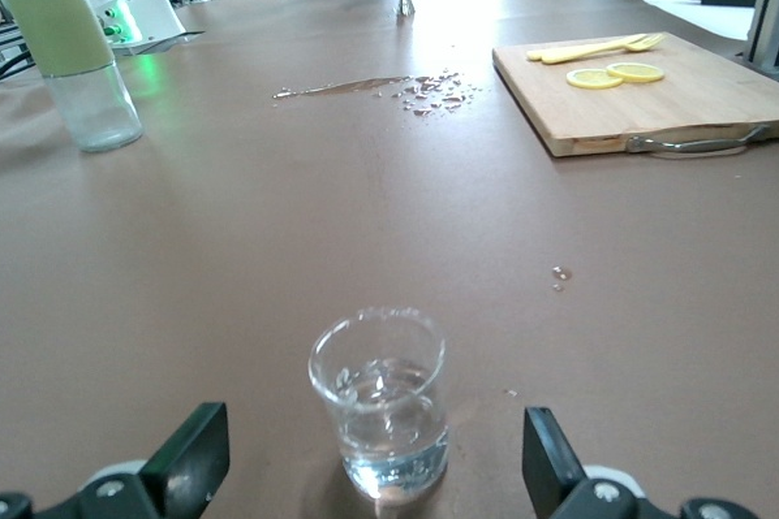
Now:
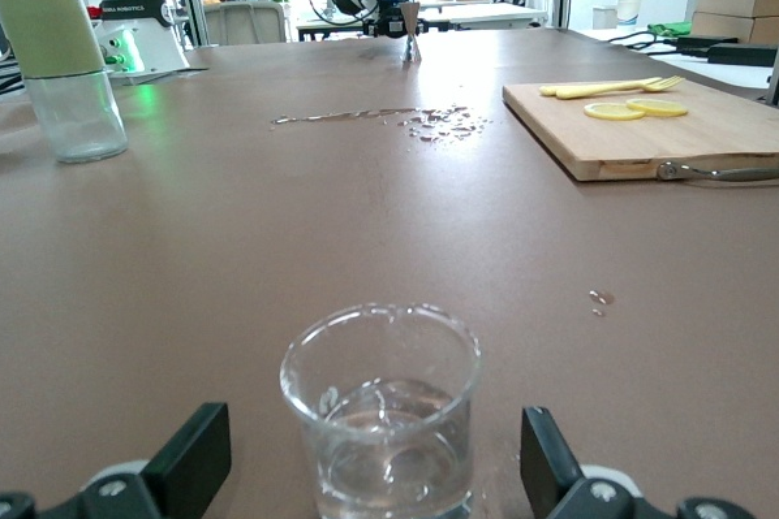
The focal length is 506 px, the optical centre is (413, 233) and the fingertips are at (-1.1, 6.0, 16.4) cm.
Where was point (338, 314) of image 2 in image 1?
[341, 319]
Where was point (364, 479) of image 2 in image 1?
[370, 432]
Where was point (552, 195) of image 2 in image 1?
[531, 172]
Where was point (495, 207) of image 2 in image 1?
[479, 186]
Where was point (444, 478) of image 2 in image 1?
[428, 424]
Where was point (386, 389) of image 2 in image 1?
[382, 366]
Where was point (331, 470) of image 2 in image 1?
[347, 427]
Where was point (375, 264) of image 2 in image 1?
[374, 249]
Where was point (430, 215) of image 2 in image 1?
[422, 197]
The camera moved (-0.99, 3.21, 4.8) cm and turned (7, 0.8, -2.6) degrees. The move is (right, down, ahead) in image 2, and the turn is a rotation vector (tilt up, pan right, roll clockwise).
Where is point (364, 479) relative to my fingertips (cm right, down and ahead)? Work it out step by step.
In image 1: (370, 432)
Lens distortion: small, but the point shifts too little to triangulate reliably
Depth ≈ 14.6 cm
Right of the camera = (x - centre x) * depth / focal length = (364 - 413) * 14.6 / 506 = -1.4 cm
Down from the camera = (y - centre y) * depth / focal length = (479 - 233) * 14.6 / 506 = 7.1 cm
From the fingertips = (right, down, depth) - fingertips = (-1.4, 7.1, 14.6) - (-1.1, 6.0, 16.4) = (-0.3, 1.1, -1.8) cm
Between the fingers? yes
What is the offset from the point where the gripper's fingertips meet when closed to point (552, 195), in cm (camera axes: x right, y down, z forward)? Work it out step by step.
In image 1: (531, 172)
Lens distortion: small
With the camera's turn undone = (531, 172) rotated by (-7, -0.8, 2.6) degrees = (524, 239)
Shift in y = 239 - 195 = 44 px
Pixels from centre = 239 - 233 = 6 px
Depth = (focal length * move down - pixels from centre * move ahead) / shift = (506 * 3.21 - 6 * 4.8) / 44 = (1624.26 - 28.8) / 44 = 1595.46 / 44 = 36.3 cm
Right of the camera = (x - centre x) * depth / focal length = (552 - 413) * 36.3 / 506 = 10.0 cm
Down from the camera = (y - centre y) * depth / focal length = (195 - 233) * 36.3 / 506 = -2.7 cm
From the fingertips = (right, down, depth) - fingertips = (10.0, -2.7, 36.3) - (-1.1, 6.0, 16.4) = (11.1, -8.7, 19.9) cm
Between the fingers? no
